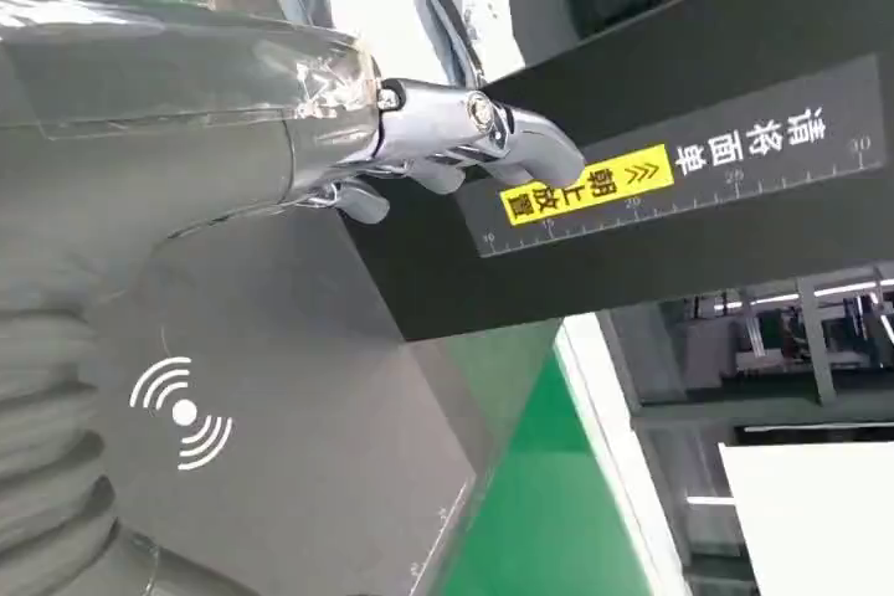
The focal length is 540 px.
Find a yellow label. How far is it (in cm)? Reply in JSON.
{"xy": [635, 173], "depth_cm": 26.0}
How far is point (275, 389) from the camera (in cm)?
29.1
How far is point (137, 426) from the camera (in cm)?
22.9
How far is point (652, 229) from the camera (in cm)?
27.0
